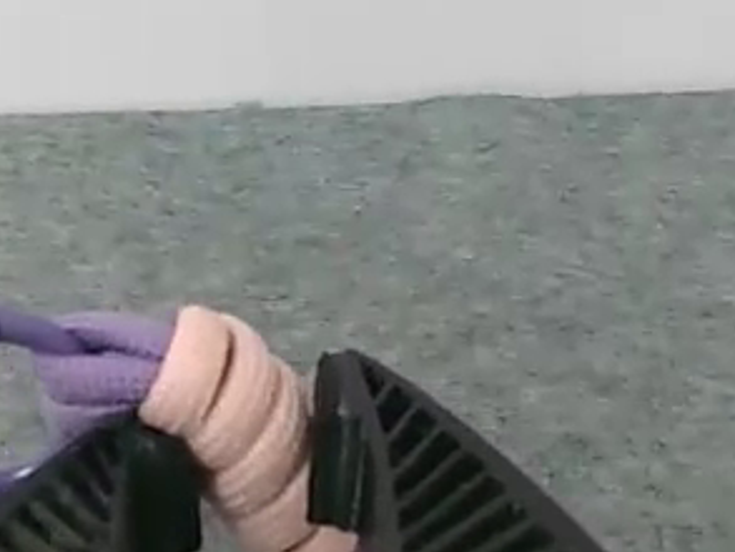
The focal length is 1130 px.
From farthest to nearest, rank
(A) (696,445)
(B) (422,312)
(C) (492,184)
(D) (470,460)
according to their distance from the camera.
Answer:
(C) (492,184) > (B) (422,312) > (A) (696,445) > (D) (470,460)

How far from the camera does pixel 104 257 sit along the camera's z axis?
435 mm

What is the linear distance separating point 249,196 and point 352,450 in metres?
0.356

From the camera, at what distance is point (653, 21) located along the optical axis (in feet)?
1.718

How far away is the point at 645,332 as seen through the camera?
1.293 ft

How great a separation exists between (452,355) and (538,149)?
5.42 inches

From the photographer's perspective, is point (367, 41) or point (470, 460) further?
point (367, 41)

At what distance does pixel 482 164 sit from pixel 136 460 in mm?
381

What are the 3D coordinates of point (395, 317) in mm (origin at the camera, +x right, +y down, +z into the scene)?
(10, 15, 403)

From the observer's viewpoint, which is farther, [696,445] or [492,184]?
[492,184]

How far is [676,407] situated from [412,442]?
0.888ft

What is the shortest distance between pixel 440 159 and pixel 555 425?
0.522ft

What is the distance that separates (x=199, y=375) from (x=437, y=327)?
286 millimetres

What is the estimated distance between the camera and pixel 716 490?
341 millimetres

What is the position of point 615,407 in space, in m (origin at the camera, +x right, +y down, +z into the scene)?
(0.079, 0.042, 0.367)

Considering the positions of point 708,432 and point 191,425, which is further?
point 708,432

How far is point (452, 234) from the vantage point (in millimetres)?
441

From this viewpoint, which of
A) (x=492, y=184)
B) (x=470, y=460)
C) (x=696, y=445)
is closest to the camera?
(x=470, y=460)

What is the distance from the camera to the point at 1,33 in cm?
50.7

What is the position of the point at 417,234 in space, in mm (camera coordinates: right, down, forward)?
(20, -16, 441)

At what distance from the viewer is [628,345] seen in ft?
1.278

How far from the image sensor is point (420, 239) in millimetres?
438

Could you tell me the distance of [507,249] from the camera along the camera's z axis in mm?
432
